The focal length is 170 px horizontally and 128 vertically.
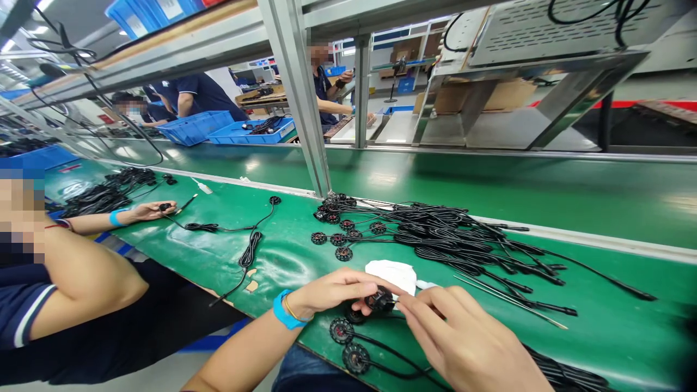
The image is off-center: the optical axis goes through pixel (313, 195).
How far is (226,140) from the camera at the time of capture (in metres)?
1.128

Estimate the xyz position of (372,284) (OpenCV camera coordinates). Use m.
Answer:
(0.077, 0.155, 0.225)

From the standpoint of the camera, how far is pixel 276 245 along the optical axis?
44.4 cm

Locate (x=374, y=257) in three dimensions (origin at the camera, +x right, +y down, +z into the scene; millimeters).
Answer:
(133, 179, 375)

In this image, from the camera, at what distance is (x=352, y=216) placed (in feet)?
1.574

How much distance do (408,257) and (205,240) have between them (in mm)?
534

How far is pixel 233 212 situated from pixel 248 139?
748 millimetres

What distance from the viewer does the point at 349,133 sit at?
1.144 meters

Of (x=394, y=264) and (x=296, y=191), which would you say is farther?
(x=296, y=191)

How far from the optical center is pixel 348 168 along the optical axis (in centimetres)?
74.7

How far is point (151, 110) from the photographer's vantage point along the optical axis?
201.9 centimetres

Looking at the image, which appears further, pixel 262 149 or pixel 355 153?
pixel 262 149

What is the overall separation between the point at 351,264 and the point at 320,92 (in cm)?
137.3

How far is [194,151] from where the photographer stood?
1.423 metres

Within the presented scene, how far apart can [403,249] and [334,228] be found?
169mm

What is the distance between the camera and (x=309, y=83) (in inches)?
11.39

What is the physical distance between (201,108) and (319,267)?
6.496ft

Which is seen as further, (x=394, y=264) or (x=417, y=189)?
(x=417, y=189)

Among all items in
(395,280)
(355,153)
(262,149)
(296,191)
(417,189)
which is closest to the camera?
(395,280)

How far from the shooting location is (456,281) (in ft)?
1.043

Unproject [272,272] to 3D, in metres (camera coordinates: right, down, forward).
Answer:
(-0.093, 0.228, 0.383)

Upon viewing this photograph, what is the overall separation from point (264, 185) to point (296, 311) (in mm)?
537

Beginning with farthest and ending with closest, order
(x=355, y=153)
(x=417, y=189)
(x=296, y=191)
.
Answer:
(x=355, y=153)
(x=417, y=189)
(x=296, y=191)
